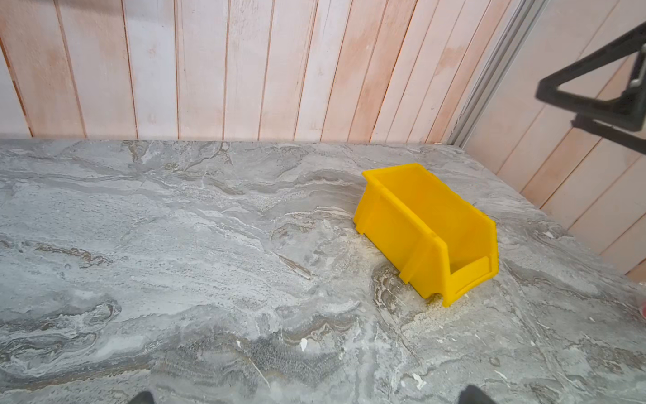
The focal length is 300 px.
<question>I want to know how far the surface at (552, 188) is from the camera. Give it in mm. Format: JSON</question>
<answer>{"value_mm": 701}</answer>
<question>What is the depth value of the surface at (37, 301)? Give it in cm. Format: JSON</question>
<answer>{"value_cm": 24.7}</answer>
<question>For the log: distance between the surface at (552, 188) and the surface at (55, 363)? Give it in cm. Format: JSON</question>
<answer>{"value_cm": 87.2}</answer>
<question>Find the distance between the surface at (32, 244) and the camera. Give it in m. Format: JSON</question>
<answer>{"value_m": 0.288}</answer>
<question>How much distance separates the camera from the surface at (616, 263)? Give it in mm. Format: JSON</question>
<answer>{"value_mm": 611}</answer>
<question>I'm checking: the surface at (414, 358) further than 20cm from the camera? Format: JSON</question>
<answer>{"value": true}</answer>
